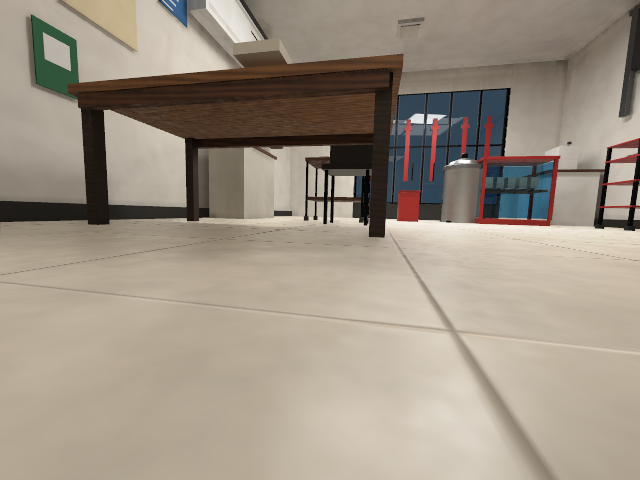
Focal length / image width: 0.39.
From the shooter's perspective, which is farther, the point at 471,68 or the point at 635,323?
the point at 471,68

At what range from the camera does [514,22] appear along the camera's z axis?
4.266 m

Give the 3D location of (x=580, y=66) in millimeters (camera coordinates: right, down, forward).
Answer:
(4724, -3146, 4886)

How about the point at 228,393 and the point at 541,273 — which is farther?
the point at 541,273

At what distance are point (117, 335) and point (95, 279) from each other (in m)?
0.226

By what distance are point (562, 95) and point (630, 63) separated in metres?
1.600

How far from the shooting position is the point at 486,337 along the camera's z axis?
0.231 m

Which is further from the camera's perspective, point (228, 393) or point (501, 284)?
point (501, 284)

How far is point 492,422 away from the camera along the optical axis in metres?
0.135

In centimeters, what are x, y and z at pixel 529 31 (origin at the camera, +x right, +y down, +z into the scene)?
(347.0, -345.3, 446.2)

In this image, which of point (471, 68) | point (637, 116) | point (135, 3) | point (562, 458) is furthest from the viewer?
point (471, 68)

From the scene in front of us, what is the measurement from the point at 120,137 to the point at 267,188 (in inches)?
72.30

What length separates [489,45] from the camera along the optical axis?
15.928 feet

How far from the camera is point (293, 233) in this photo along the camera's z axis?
1.283 metres

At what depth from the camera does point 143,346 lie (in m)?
0.200

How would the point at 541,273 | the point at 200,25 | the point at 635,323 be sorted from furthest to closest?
the point at 200,25, the point at 541,273, the point at 635,323

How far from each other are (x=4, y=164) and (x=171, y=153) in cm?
135.8

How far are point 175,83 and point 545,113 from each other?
22.440ft

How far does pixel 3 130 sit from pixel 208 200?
194.9cm

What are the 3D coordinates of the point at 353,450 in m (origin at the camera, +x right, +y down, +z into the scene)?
(0.015, 0.092, 0.117)

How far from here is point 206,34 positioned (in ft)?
10.705

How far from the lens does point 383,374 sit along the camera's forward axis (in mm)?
173

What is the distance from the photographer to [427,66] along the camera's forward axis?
18.354ft
